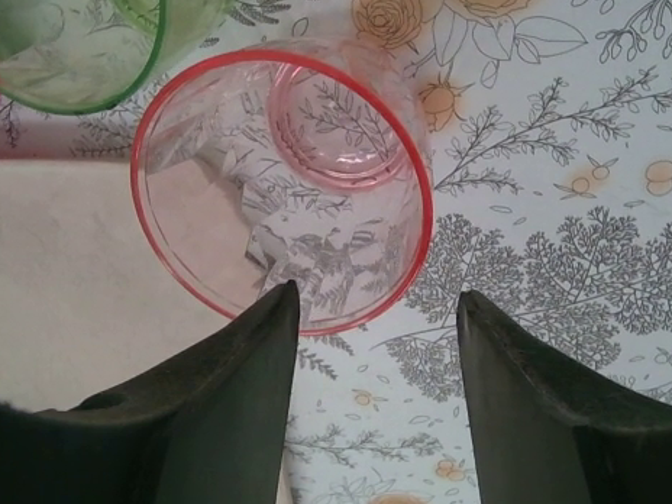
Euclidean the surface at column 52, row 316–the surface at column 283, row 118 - 18 centimeters
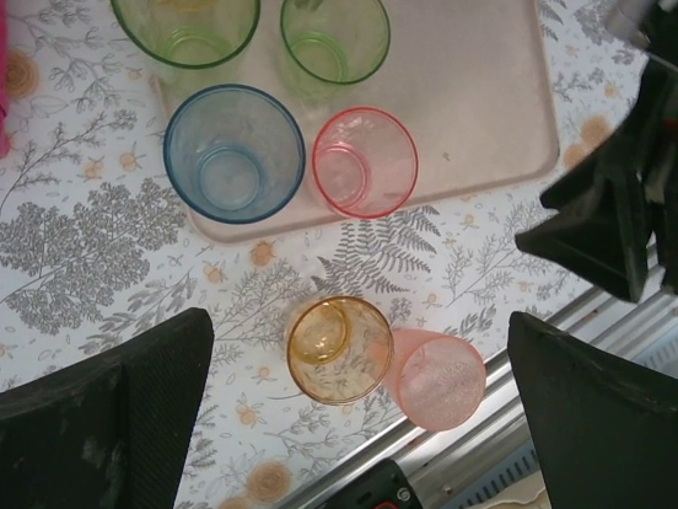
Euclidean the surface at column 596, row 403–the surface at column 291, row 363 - 28 centimeters
